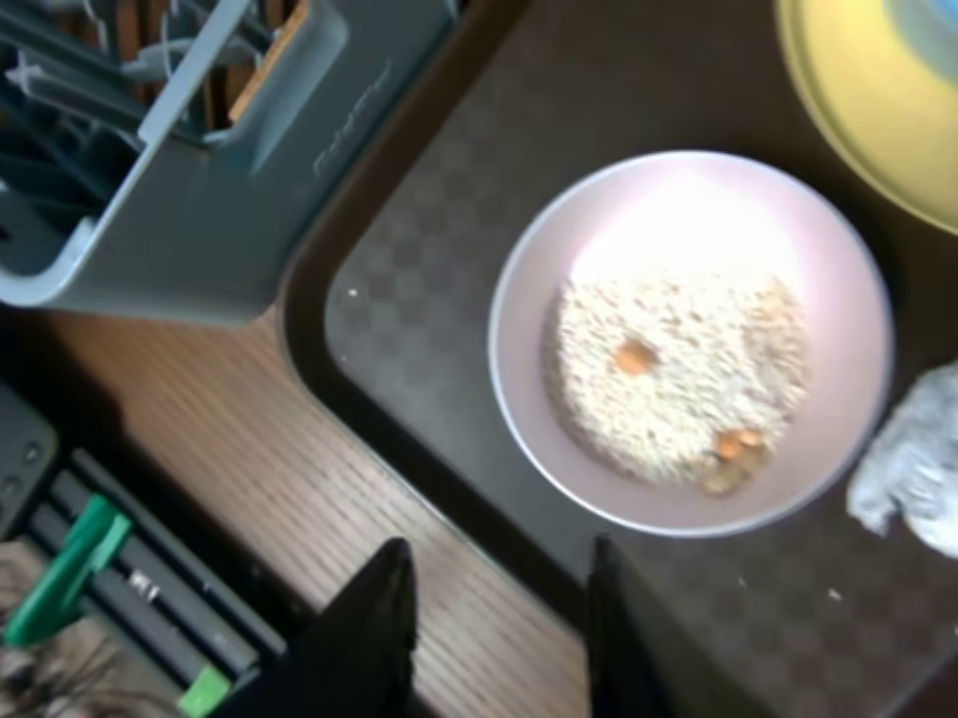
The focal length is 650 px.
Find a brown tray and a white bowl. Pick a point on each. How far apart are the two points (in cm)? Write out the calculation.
Brown tray: at (825, 609), depth ≈ 23.4 cm
White bowl: at (709, 196), depth ≈ 22.1 cm
Gap in the image plane ≈ 15.4 cm
Depth gap = 23.4 - 22.1 = 1.3 cm
Total distance = sqrt(gap in the image plane^2 + depth gap^2) = sqrt(15.4^2 + 1.3^2) = 15.5 cm
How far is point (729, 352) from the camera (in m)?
0.225
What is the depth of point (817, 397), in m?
0.215
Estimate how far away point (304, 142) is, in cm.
23.2
